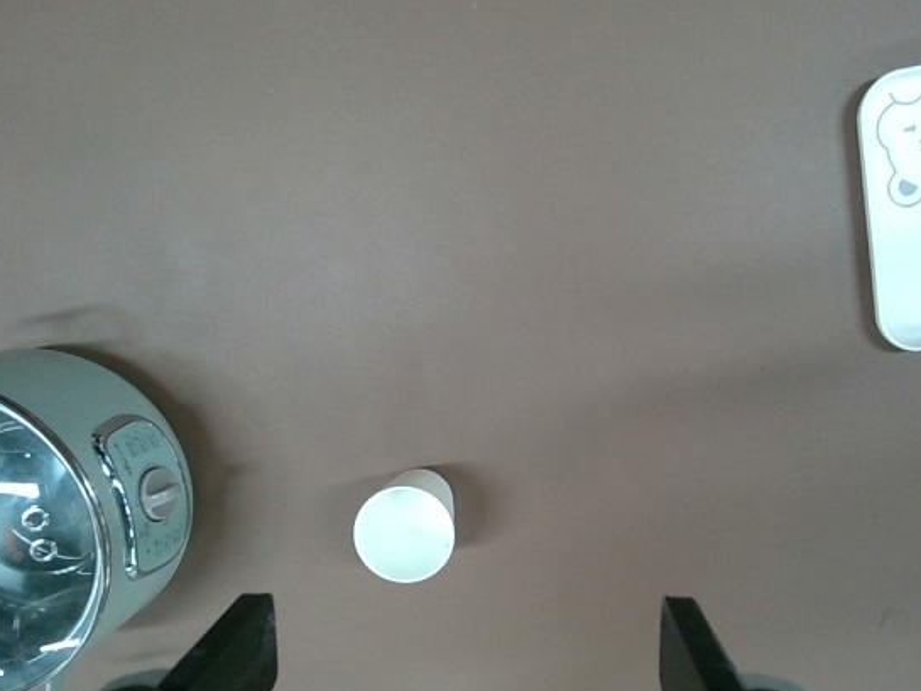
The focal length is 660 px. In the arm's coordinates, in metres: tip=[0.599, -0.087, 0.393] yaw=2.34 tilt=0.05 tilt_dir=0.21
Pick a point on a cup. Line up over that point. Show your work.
Cup: pixel (406, 533)
Going straight down, the gripper lands at: (508, 397)
Gap right in the image ≈ -0.072 m
Gap up in the image ≈ -0.081 m
Image right, in the arm's axes = (cos(yaw), sin(yaw)) = (cos(2.34), sin(2.34)) = (-0.696, 0.718)
Image up, in the arm's axes = (-sin(yaw), cos(yaw)) = (-0.718, -0.696)
Move = gap right × image right + gap up × image up = -0.072 × (-0.696, 0.718) + (-0.081) × (-0.718, -0.696) = (0.108, 0.005) m
New position = tip + move = (0.599, -0.087) + (0.108, 0.005) = (0.707, -0.082) m
Length of the move = √(0.108² + 0.005²) = 0.108 m
Lined up before moving (within 0.02 m)? 0.108 ≥ 0.02, so no
